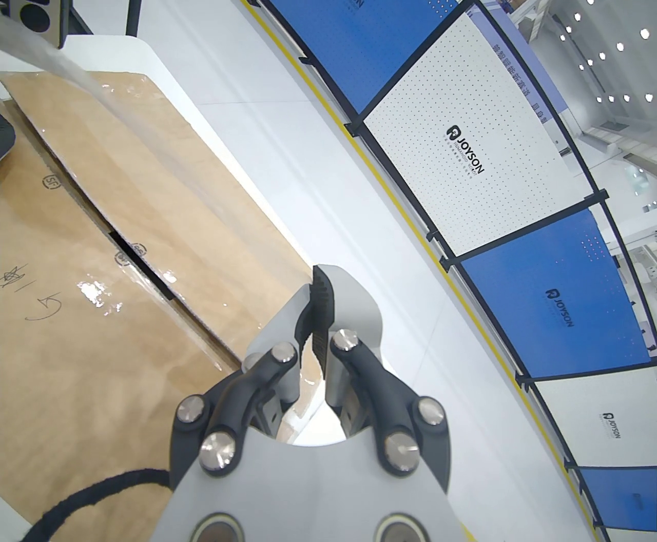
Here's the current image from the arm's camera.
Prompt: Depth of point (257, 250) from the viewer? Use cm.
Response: Around 21.8 cm.

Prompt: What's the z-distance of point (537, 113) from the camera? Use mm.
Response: Looks like 1486 mm.

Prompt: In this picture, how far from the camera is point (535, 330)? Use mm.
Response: It's roughly 2012 mm from the lens.

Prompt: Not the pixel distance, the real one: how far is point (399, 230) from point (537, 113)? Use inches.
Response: Best guess: 46.4 in.

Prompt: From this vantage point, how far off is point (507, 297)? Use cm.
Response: 201.0 cm.

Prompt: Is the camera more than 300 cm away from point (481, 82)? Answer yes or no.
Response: No.

